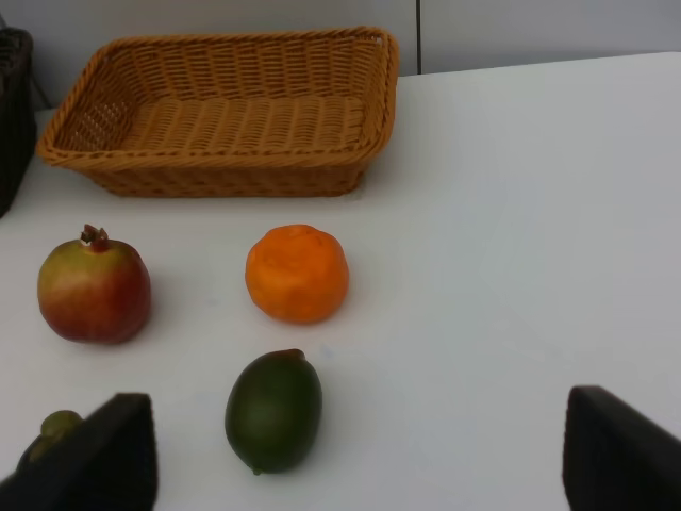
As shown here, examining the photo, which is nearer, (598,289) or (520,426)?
(520,426)

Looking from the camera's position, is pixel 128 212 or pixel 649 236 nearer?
pixel 649 236

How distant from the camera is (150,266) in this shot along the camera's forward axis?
52.4 centimetres

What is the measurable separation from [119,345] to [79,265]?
7.6cm

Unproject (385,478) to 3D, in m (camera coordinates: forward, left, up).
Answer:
(0.384, -0.028, -0.130)

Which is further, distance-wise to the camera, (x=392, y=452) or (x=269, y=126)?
(x=269, y=126)

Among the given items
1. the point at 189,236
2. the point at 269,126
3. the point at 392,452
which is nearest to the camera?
the point at 392,452

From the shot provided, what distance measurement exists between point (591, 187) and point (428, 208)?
0.437ft

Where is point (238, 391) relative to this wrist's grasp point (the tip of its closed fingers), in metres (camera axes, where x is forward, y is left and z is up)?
(0.258, 0.063, -0.047)

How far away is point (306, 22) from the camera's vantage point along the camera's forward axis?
677mm

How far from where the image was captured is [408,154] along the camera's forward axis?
1.920ft

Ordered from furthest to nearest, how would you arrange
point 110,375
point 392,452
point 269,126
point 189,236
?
1. point 269,126
2. point 189,236
3. point 110,375
4. point 392,452

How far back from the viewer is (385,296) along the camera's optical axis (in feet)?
1.565

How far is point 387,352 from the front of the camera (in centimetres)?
44.3

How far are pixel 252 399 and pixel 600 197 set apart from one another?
12.97 inches

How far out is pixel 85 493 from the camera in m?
0.092

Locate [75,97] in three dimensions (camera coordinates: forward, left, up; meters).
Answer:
(0.591, 0.241, 0.148)

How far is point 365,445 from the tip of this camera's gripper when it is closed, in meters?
0.292

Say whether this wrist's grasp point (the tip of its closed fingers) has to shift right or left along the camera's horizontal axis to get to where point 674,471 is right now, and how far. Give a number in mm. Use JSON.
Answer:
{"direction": "right", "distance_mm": 40}

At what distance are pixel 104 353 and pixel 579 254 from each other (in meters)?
0.358

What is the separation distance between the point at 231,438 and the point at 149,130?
0.390 metres

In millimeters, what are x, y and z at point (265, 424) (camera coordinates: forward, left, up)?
(360, 41, -92)

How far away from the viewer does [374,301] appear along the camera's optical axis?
0.475 metres

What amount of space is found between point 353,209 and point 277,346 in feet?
0.485

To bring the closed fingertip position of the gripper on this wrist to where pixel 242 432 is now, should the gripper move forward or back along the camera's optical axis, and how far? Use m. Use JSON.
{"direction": "forward", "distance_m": 0.242}

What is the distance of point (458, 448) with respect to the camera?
392 millimetres

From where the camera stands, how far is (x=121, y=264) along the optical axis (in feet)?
1.436
